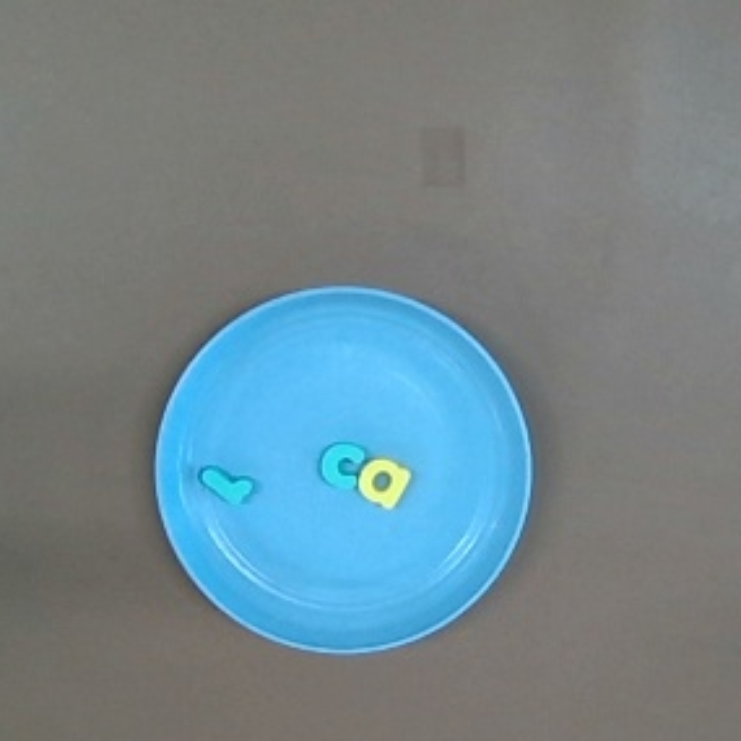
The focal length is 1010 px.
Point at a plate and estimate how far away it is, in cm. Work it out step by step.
Position in the image: (331, 591)
Opposite edges: (156, 447), (532, 494)
Span in pixels = √((532 − 156)² + (494 − 447)²) = 379 px
Real span ≈ 20.0 cm
Depth = focal length × real span / span in pixels = 1010 × 20.0 / 379 = 53.3 cm
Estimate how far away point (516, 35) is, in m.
0.52
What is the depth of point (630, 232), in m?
0.54
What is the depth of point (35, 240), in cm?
51.9
